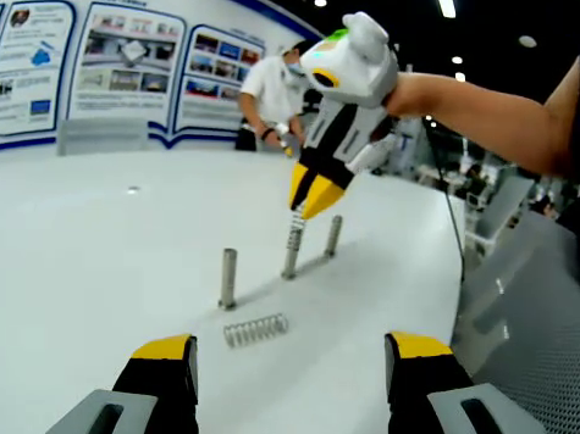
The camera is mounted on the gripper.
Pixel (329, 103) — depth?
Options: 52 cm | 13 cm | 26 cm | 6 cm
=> 26 cm
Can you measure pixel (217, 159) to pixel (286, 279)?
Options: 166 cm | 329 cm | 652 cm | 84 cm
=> 84 cm
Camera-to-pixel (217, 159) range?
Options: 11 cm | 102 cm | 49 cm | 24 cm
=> 102 cm
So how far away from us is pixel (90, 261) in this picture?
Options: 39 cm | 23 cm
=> 23 cm
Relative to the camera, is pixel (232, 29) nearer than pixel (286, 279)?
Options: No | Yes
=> No
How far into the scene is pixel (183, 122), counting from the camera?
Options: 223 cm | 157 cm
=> 223 cm
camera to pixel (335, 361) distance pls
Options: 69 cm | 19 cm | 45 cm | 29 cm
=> 19 cm
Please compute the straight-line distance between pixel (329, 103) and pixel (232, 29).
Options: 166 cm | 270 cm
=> 270 cm
